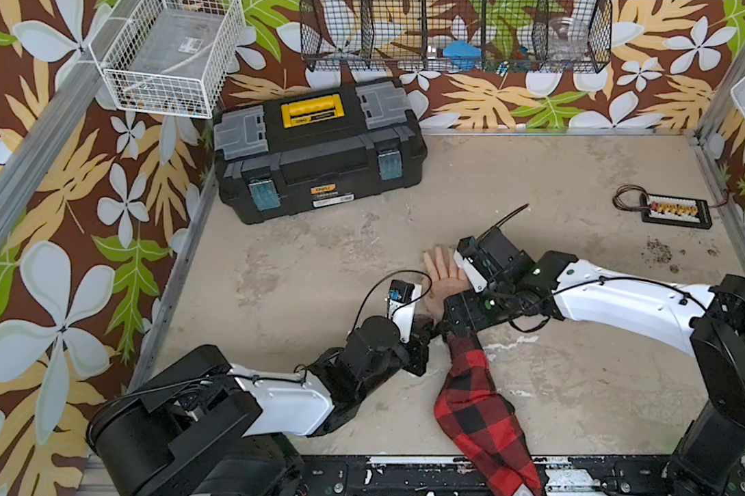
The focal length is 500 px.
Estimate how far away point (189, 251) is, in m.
1.080
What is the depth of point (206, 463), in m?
0.442
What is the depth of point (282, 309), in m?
0.951
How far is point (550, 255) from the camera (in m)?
0.671
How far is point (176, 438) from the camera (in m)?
0.439
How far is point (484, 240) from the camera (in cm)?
70.3
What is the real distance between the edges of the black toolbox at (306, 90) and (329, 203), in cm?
24.3
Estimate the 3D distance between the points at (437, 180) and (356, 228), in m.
0.220
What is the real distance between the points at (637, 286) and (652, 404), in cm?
40.4
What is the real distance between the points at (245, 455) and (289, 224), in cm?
55.7
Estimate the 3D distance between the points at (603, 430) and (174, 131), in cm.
100.2
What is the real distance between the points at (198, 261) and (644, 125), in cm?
108.4
